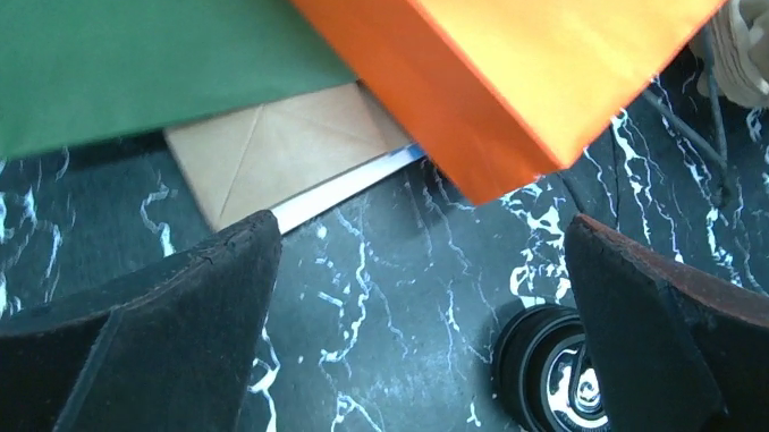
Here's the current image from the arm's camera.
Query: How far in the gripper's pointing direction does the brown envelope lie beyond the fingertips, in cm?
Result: Roughly 11.2 centimetres.
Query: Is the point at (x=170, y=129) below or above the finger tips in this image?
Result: The point at (x=170, y=129) appears above the finger tips in the image.
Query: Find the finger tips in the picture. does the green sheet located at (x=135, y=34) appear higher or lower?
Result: In the picture, the green sheet located at (x=135, y=34) appears higher than the finger tips.
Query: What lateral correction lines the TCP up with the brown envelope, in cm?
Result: From here, 10.0 centimetres to the left.
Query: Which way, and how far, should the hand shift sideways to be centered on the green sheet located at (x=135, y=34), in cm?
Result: Around 16.8 centimetres to the left.
